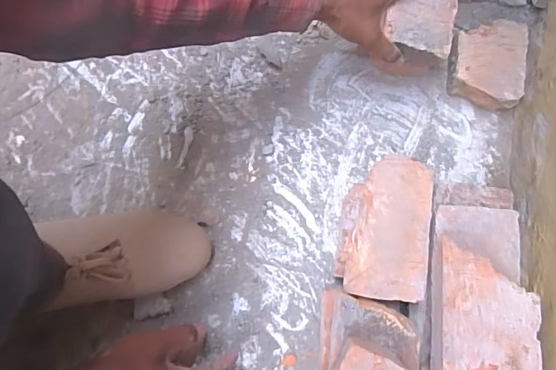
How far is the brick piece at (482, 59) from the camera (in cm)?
58.4
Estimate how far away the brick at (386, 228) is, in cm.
49.6
